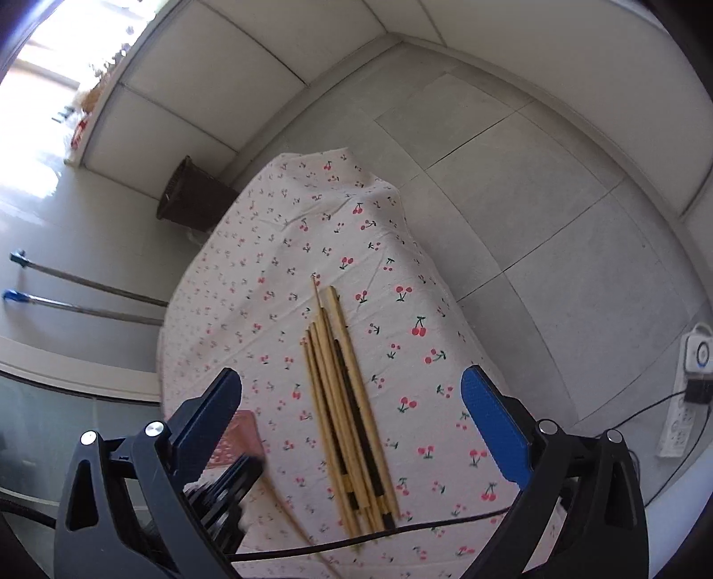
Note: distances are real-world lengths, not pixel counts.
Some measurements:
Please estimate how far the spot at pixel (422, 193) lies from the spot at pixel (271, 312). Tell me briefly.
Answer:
~42.3 cm
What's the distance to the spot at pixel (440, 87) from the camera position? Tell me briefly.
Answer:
About 60.3 cm from the camera.
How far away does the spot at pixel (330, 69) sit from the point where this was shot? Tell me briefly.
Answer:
The spot at pixel (330, 69) sits about 81.3 cm away.
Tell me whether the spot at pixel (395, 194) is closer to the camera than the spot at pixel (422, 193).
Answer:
yes
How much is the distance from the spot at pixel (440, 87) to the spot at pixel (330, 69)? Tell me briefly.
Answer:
approx 49.2 cm
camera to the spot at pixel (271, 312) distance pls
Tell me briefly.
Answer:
Roughly 33.2 cm.
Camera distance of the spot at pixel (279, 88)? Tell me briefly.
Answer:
I'd say 81.8 cm.
